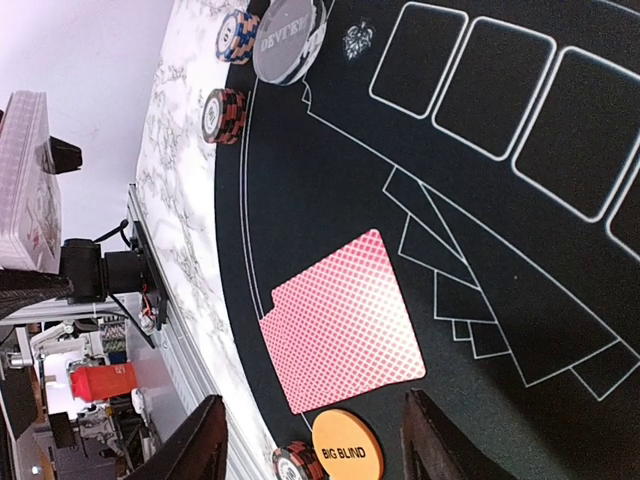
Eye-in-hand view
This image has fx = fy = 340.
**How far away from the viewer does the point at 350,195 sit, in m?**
Roughly 0.150 m.

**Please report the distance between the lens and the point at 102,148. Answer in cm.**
Looks like 53.8 cm.

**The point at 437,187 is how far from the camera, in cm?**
That's 11.6 cm.

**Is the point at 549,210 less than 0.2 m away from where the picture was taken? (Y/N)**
Y

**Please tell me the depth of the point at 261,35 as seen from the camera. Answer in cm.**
19.1 cm.

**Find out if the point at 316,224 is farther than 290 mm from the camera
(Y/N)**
N

